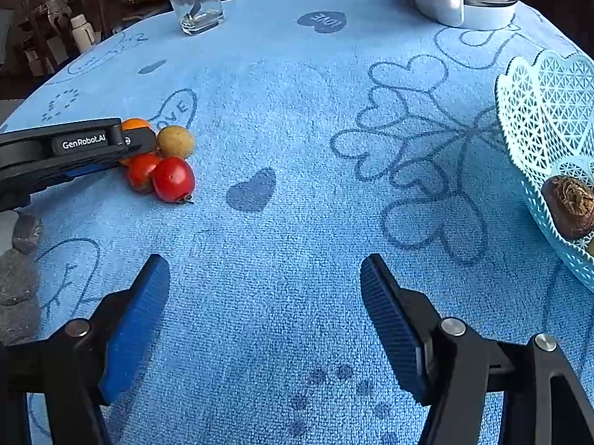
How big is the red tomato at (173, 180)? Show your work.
True size ≈ 2.9 cm
Endpoints: (173, 156), (173, 202)
Size in the image = 202 - 156 = 46 px
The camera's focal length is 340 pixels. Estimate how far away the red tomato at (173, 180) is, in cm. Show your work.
Distance from the camera = focal length · true size / size in the image = 340 · 2.9 / 46 = 21.4 cm
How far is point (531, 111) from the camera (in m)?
0.18
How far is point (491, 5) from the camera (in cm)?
29.8
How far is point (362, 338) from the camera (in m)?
0.13
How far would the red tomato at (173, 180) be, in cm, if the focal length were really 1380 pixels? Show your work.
Distance from the camera = focal length · true size / size in the image = 1380 · 2.9 / 46 = 87.0 cm
